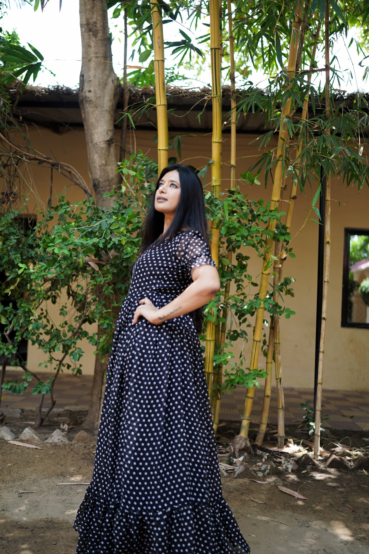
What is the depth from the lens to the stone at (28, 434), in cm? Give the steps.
Edge pixels: (19, 436), (40, 440)
True span parallel to the image plane ≈ 15.1 cm
Apparent span = √((40 - 19)² + (440 - 436)²) = 21 px
Focal length ≈ 460 px
Depth = focal length · true span / apparent span = 460 · 15.1 / 21 = 330.8 cm
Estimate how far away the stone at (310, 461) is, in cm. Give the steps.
Edge pixels: (297, 464), (320, 464)
True span parallel to the image plane ≈ 14.8 cm
Apparent span = 320 - 297 = 23 px
Depth = focal length · true span / apparent span = 460 · 14.8 / 23 = 296.0 cm
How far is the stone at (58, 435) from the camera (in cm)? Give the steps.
Edge pixels: (45, 440), (68, 440)
True span parallel to the image plane ≈ 15.7 cm
Apparent span = 68 - 45 = 23 px
Depth = focal length · true span / apparent span = 460 · 15.7 / 23 = 314.0 cm
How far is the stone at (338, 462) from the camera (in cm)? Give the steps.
Edge pixels: (325, 463), (349, 466)
True span parallel to the image plane ≈ 14.9 cm
Apparent span = √((349 - 325)² + (466 - 463)²) = 24 px
Depth = focal length · true span / apparent span = 460 · 14.9 / 24 = 285.6 cm
